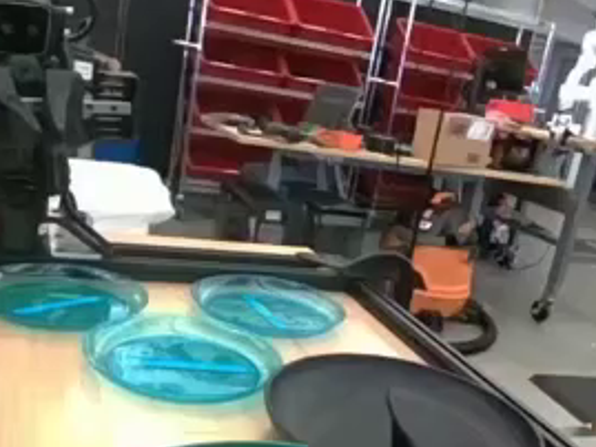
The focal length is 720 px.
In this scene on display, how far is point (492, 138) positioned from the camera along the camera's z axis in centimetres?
355.7

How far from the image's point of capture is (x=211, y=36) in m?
3.65

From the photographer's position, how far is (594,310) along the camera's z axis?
407.3 cm

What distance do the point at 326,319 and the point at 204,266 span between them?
0.16 metres

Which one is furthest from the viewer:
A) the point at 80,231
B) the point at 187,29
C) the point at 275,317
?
the point at 187,29

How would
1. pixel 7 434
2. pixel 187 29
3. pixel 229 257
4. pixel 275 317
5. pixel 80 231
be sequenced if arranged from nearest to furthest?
pixel 7 434 < pixel 275 317 < pixel 80 231 < pixel 229 257 < pixel 187 29

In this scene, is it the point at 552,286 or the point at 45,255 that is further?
the point at 552,286

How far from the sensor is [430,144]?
3359 mm

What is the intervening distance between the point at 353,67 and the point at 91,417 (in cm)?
358.3

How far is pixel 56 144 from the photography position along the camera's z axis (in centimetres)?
54.1

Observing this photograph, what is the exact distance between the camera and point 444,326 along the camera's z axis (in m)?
3.35

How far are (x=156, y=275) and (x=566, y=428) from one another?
2217mm

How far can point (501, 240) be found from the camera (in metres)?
4.58

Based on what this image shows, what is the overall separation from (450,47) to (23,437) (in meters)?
3.96

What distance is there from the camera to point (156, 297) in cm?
70.6

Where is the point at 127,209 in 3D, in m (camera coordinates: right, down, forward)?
(-0.571, -0.043, 2.435)

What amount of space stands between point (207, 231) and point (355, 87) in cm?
103.5

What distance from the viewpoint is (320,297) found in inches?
29.63

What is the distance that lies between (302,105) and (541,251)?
78.63 inches

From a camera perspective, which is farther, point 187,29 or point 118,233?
point 187,29

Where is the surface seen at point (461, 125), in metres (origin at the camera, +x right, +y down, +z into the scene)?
(0.762, -0.450, 3.388)

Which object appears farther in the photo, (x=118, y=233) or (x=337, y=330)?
(x=118, y=233)

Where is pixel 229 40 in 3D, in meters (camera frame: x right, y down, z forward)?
(-0.340, -0.898, 3.682)
